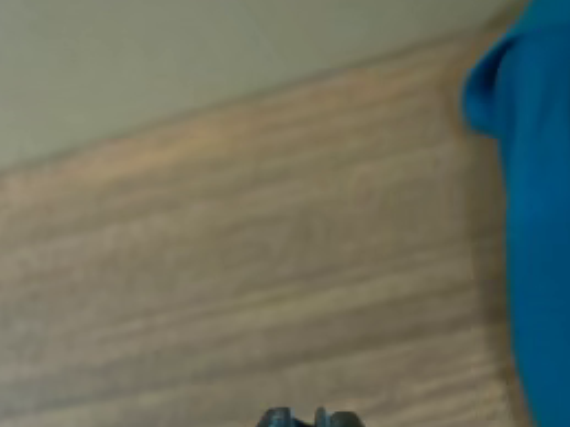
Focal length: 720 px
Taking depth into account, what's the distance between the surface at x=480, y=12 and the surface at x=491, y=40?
1.3 cm
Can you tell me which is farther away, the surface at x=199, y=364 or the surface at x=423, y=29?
the surface at x=423, y=29
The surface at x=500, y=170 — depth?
25.0 cm
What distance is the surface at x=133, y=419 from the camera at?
22.2 cm
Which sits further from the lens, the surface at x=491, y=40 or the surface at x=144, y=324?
the surface at x=491, y=40
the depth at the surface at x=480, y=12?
28.9 cm
